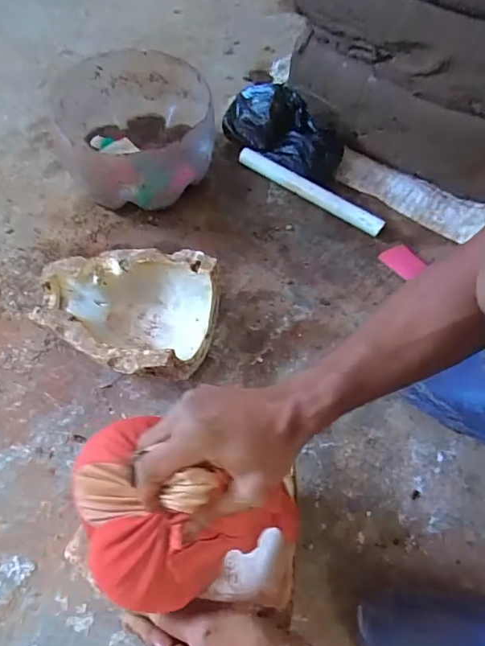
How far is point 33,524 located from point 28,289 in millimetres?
341

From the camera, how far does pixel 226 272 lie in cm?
69.0

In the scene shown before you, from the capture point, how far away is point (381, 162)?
81.7 cm

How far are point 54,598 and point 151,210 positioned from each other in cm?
55.9

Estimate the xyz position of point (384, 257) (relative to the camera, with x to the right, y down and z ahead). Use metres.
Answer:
(0.214, -0.094, 0.724)

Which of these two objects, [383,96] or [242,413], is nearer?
[242,413]

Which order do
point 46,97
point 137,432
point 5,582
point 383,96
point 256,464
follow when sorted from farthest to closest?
point 46,97
point 383,96
point 5,582
point 137,432
point 256,464

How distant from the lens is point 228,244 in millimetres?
718

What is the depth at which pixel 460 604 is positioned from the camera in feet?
1.430

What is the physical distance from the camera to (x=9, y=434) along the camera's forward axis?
54.3 centimetres

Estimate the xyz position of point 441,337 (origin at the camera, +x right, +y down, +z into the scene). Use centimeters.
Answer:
(15.5, 1.4, 36.9)

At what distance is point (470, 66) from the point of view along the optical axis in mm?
640

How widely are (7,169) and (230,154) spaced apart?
38.9 centimetres

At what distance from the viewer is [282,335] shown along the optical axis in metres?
0.647

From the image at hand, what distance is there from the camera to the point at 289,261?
2.344 feet

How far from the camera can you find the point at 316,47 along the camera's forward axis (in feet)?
2.526

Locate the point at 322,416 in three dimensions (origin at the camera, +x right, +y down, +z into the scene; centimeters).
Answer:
(6.0, 7.3, 34.5)

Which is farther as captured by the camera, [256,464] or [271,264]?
[271,264]

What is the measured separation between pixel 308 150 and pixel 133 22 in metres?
0.572

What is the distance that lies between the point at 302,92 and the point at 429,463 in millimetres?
620

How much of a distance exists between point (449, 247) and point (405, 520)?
1.375 feet

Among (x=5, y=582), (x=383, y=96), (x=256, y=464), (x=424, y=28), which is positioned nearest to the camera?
(x=256, y=464)

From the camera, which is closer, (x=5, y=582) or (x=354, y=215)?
(x=5, y=582)
